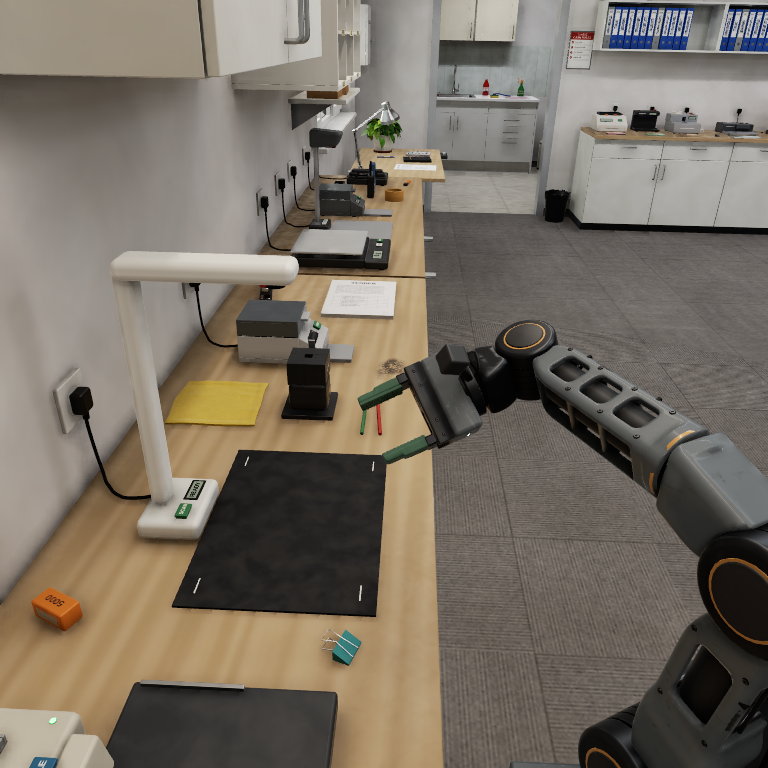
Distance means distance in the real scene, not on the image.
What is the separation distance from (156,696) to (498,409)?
0.52 metres

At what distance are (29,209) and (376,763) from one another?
0.89 metres

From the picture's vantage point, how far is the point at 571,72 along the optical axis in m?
6.04

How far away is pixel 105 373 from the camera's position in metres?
1.24

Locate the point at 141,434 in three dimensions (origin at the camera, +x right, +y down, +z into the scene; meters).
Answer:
(-0.374, 0.078, 1.014)

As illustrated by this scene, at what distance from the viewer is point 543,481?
2.65 m

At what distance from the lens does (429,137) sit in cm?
633.9

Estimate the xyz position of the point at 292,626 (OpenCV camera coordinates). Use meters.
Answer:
(-0.126, 0.334, 0.906)

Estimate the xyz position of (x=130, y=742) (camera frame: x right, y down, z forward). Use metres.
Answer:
(-0.276, 0.391, 0.718)

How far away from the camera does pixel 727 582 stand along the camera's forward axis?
504 mm

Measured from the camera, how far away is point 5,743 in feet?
2.04

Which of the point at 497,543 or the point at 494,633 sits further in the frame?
the point at 497,543

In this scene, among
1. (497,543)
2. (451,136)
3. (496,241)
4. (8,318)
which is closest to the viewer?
(8,318)

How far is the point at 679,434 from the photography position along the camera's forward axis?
1.862 ft

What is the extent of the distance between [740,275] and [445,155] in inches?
97.60

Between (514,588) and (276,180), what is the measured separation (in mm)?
1823

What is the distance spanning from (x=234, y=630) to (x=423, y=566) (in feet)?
0.96

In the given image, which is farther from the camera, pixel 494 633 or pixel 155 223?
pixel 494 633

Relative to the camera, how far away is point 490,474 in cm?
268.4

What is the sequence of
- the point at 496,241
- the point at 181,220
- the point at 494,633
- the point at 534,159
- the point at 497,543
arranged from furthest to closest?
the point at 534,159
the point at 496,241
the point at 497,543
the point at 494,633
the point at 181,220

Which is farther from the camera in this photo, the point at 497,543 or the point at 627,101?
the point at 627,101

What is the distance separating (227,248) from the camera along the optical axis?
2043 mm

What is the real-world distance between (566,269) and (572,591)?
3.46m
